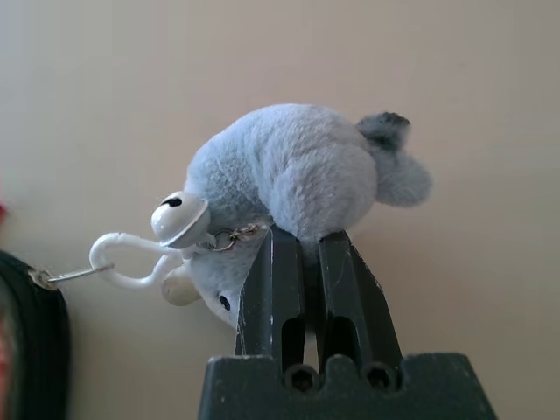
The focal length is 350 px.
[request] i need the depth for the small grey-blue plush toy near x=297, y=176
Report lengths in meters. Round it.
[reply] 0.11 meters
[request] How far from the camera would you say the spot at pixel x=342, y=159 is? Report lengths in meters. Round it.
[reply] 0.12 meters
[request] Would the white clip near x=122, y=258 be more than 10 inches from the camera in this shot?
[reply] No
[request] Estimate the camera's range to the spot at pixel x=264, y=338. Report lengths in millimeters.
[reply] 77 millimeters
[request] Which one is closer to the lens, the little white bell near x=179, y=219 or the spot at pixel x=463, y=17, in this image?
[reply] The little white bell near x=179, y=219
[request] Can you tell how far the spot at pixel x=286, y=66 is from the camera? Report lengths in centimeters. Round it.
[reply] 23 centimeters
